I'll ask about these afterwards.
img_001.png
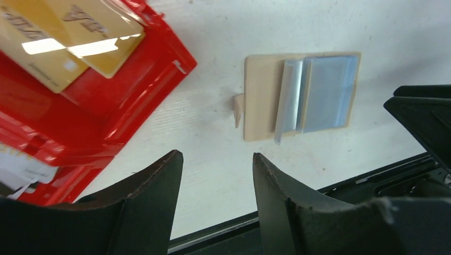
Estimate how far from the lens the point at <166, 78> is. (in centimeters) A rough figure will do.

about 19 centimeters

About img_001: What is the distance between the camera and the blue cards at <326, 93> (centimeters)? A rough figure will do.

about 30 centimeters

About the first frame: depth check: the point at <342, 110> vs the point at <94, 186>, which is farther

the point at <342, 110>

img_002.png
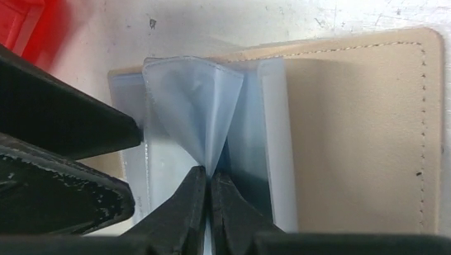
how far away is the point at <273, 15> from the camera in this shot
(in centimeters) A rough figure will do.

about 12 centimeters

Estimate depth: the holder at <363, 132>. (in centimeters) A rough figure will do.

about 11 centimeters

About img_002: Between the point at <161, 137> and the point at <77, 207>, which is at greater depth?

the point at <161, 137>

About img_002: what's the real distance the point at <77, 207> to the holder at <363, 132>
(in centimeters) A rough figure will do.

about 9 centimeters

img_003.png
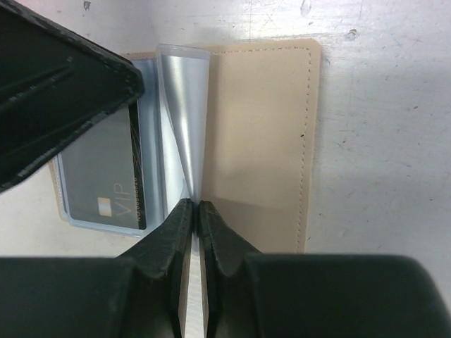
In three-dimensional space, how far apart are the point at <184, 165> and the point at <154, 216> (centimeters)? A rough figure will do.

about 4 centimeters

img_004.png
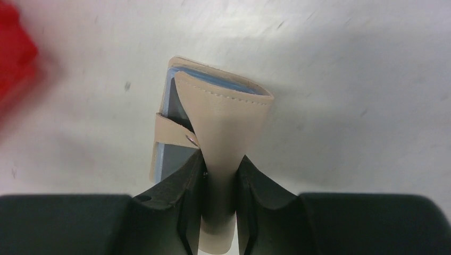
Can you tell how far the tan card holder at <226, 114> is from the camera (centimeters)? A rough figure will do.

about 12 centimeters

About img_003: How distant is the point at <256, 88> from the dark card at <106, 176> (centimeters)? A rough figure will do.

about 9 centimeters

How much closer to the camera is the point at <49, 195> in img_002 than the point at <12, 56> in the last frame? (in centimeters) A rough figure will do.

6 centimeters

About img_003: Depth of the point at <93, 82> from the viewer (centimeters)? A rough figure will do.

about 12 centimeters

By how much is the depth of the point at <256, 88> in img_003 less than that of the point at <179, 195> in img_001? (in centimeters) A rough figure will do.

16 centimeters

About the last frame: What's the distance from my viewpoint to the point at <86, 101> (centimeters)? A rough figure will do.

about 20 centimeters

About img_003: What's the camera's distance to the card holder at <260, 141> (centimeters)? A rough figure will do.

about 14 centimeters

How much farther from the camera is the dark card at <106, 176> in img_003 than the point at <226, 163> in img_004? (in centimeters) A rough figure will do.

3 centimeters

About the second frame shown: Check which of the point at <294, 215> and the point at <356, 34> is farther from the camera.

the point at <294, 215>

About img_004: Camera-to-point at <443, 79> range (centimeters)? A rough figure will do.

about 12 centimeters

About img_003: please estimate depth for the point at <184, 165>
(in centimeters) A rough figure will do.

about 15 centimeters

